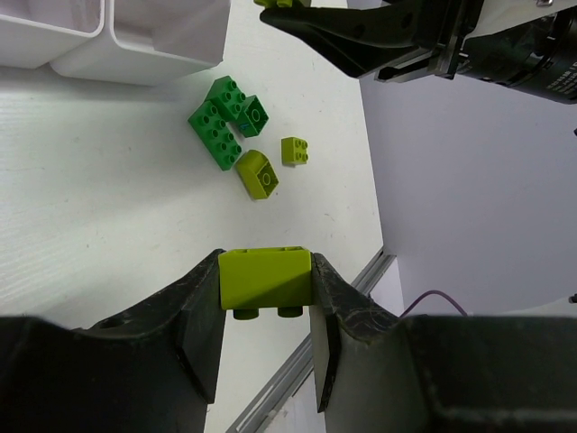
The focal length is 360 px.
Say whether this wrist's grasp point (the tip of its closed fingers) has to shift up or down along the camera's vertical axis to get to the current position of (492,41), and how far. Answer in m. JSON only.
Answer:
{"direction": "up", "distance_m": 0.110}

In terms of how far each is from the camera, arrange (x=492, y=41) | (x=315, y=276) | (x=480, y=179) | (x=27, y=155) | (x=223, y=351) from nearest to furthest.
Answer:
(x=315, y=276), (x=492, y=41), (x=27, y=155), (x=223, y=351), (x=480, y=179)

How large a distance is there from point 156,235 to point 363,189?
0.483 m

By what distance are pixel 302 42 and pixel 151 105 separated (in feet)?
0.993

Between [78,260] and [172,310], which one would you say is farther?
[78,260]

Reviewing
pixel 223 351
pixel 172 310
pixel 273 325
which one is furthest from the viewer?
pixel 273 325

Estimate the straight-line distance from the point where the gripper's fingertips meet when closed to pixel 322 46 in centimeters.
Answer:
15.4

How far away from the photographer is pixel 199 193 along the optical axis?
1.124ft

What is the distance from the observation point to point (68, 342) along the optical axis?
0.042 meters

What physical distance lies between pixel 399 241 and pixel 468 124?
0.287 meters

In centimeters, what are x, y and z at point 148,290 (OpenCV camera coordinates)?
(-11.0, 5.8, 29.2)

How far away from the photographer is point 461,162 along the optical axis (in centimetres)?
70.2

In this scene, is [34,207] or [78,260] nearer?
[34,207]

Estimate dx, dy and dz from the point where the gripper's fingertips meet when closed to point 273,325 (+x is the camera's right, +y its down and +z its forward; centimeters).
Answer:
(-0.5, 11.3, 28.6)

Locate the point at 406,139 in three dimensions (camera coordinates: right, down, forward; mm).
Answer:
(261, -169, 740)

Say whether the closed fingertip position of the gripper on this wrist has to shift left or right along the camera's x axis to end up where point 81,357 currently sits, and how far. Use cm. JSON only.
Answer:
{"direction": "left", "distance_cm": 2.0}

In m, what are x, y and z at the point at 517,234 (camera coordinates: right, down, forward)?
(0.464, 0.028, 0.691)

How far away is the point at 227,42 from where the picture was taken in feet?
1.249

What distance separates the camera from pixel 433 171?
0.734 metres

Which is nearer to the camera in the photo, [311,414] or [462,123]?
[311,414]

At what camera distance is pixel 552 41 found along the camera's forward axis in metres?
0.187

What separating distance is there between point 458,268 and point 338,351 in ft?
2.628

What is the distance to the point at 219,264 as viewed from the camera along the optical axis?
12.6 cm

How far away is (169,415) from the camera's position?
0.074 m

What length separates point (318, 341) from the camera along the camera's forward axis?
10.4 centimetres

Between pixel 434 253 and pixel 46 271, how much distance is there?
750 millimetres

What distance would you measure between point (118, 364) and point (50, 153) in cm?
23.5
